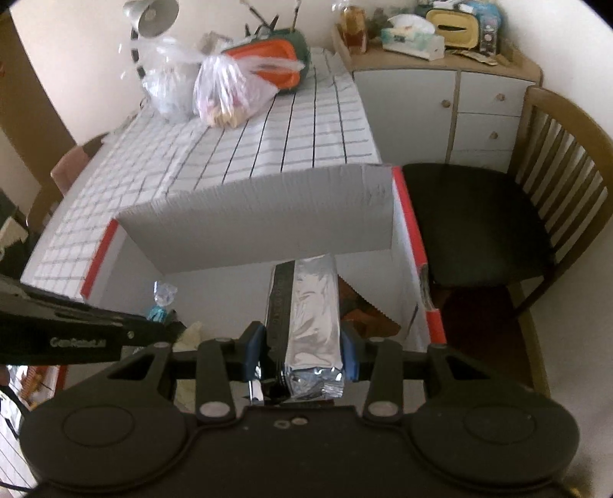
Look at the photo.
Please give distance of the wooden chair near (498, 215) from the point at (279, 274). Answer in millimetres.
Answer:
roughly 751 mm
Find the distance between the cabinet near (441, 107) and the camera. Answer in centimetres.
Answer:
roughly 62.3 cm
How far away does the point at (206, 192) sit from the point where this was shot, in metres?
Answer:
roughly 0.229 m
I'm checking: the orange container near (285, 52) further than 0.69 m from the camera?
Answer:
no
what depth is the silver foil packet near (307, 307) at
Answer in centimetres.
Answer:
roughly 13.3 cm
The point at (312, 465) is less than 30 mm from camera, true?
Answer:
no
